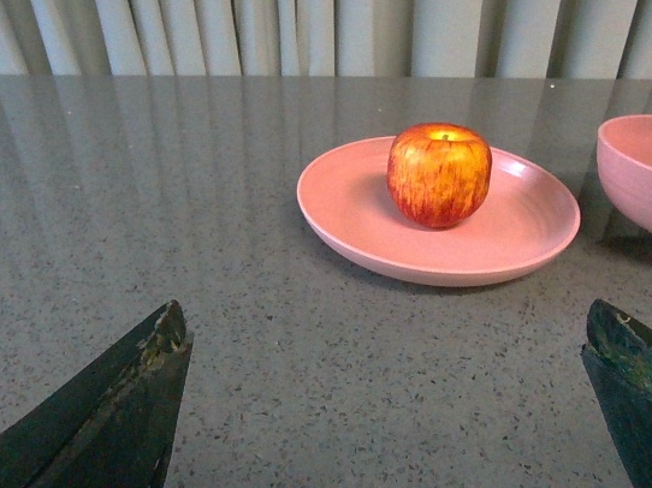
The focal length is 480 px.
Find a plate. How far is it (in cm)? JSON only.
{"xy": [525, 222], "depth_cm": 33.1}
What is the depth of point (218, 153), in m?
0.461
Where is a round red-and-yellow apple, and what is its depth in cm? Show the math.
Pixel: (439, 162)
Endpoints: (439, 123), (439, 227)
Span in pixels = 227 − 123 = 104 px
Physical span ≈ 6.9 cm
Depth = focal length × physical span ÷ span in pixels = 480 × 6.9 ÷ 104 = 31.8 cm
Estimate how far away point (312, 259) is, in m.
0.309
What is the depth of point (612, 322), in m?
0.090
